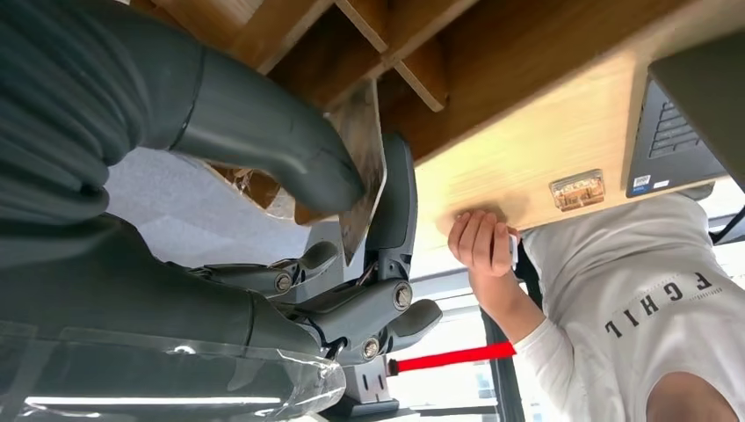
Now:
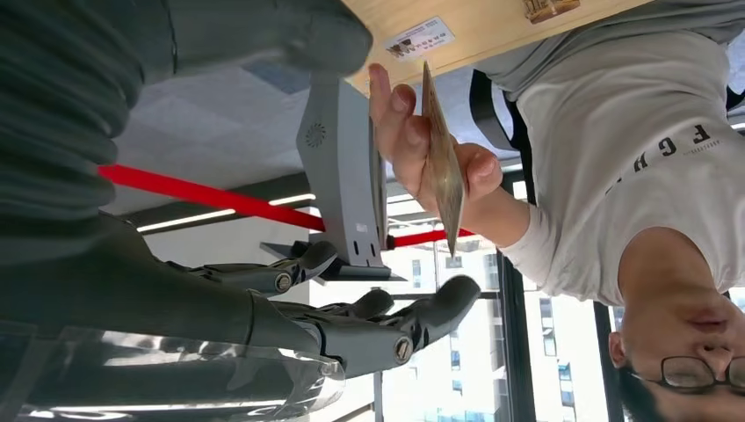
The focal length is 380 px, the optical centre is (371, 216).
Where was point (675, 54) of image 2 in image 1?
[660, 209]
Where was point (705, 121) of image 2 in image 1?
[704, 269]
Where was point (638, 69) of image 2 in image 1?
[631, 221]
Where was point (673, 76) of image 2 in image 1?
[662, 227]
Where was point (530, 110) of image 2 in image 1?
[534, 248]
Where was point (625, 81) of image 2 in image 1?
[622, 230]
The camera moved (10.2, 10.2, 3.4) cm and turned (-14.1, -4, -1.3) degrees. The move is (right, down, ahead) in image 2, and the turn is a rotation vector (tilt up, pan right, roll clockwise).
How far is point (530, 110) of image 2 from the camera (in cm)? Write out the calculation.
In image 1: (534, 248)
Lens distortion: small
With the camera's turn undone = (534, 248) rotated by (14.1, 4, 1.3) degrees = (568, 158)
Parallax in y = 158 - 110 = 48 px
Pixels from centre = 158 - 216 = -58 px
Depth = (focal length · move down - pixels from centre · move ahead) / parallax = (380 · 10.2 - (-58) · 3.4) / 48 = (3876 - (-197.2)) / 48 = 4073.2 / 48 = 84.9 cm
